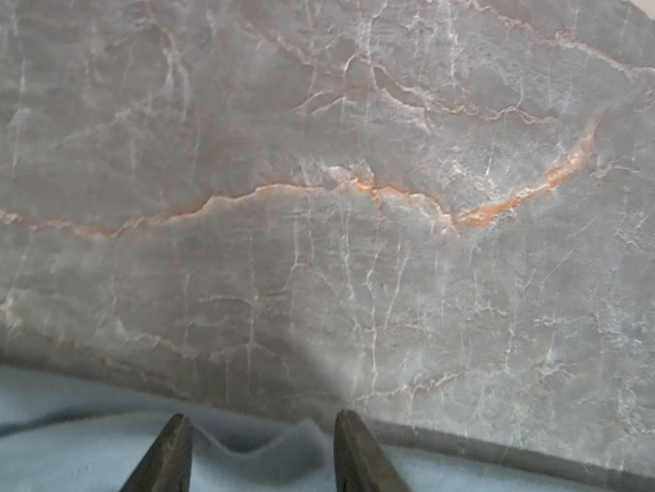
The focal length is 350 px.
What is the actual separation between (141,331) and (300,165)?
75 mm

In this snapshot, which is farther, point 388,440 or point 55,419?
point 388,440

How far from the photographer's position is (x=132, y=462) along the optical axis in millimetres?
96

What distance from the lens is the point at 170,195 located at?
0.107 m

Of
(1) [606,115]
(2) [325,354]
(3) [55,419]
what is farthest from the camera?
(1) [606,115]

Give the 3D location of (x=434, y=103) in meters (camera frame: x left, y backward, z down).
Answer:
(-0.039, -0.143, -0.051)

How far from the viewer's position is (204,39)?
0.364 feet

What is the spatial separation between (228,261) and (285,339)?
0.107 ft

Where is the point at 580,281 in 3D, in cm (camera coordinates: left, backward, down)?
(-10.4, -17.0, 1.4)

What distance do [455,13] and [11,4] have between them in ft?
0.512

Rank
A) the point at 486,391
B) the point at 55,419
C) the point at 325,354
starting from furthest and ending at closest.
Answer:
1. the point at 486,391
2. the point at 325,354
3. the point at 55,419

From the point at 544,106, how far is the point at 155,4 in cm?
15.6

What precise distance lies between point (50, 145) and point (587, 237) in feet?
0.689

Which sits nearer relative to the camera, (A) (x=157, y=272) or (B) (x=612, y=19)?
(A) (x=157, y=272)

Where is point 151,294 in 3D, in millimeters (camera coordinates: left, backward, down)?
(58, -106, 15)

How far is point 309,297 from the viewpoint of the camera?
126 mm

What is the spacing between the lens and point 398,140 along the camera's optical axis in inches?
5.42

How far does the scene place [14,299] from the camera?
91mm

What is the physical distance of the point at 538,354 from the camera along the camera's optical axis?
16.3 cm

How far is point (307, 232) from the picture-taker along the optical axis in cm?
12.5

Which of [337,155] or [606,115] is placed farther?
[606,115]

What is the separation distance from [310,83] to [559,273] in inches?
4.99

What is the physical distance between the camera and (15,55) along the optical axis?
90mm
